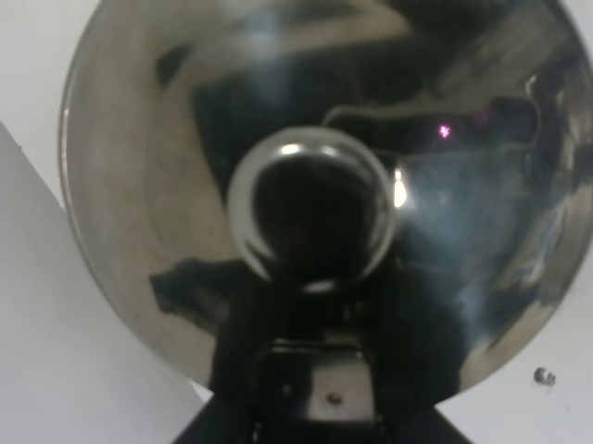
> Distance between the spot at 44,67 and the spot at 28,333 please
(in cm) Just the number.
16.2
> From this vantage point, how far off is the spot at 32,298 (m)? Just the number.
0.351
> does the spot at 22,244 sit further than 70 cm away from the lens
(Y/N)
N
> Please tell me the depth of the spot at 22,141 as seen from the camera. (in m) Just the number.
0.313
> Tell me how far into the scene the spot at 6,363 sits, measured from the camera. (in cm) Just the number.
32.7
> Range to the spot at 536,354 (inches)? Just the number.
9.0
